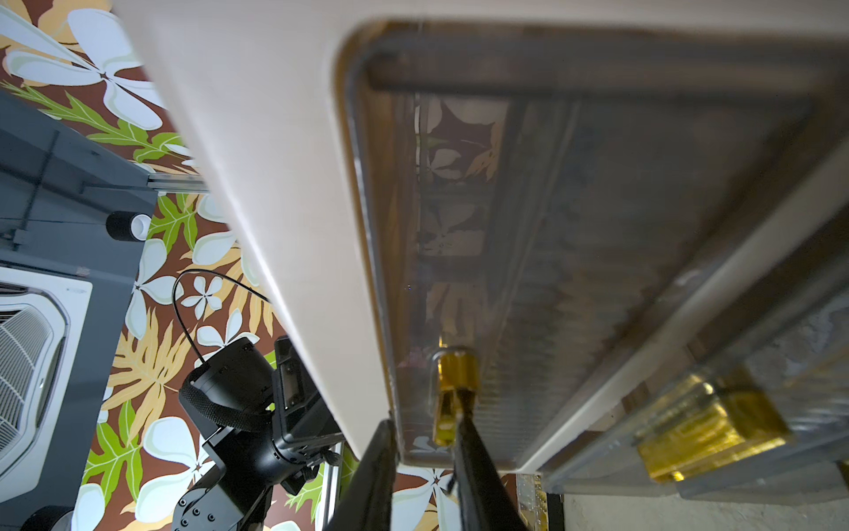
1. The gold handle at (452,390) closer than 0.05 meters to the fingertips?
Yes.
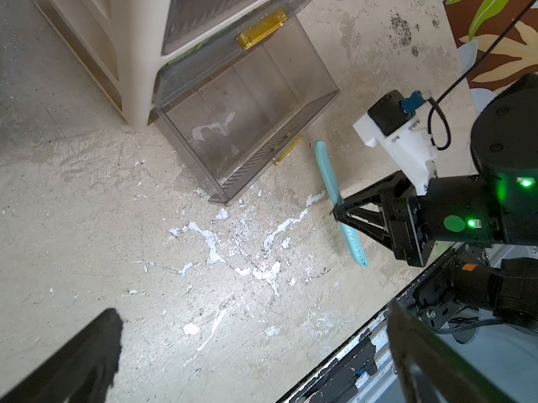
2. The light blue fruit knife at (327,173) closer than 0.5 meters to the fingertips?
Yes.
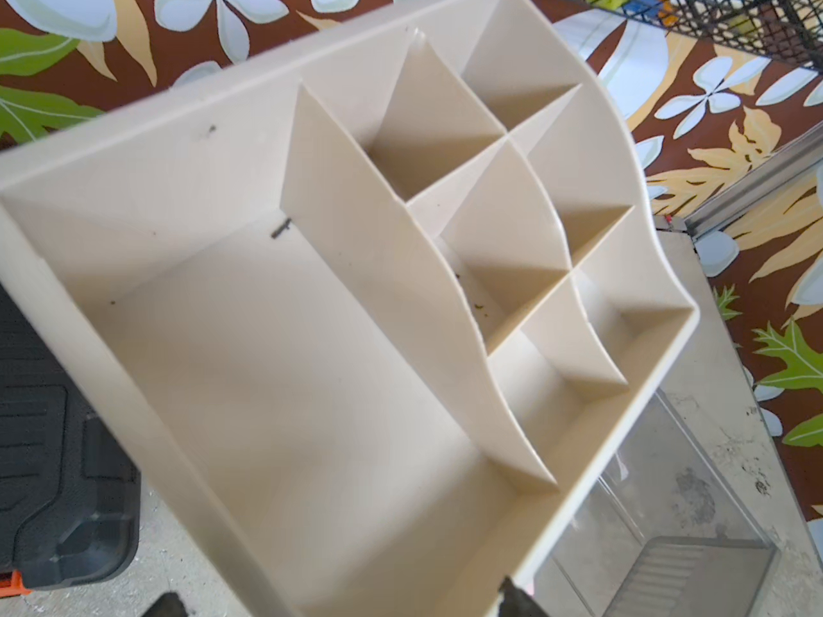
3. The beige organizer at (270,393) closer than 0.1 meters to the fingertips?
Yes.
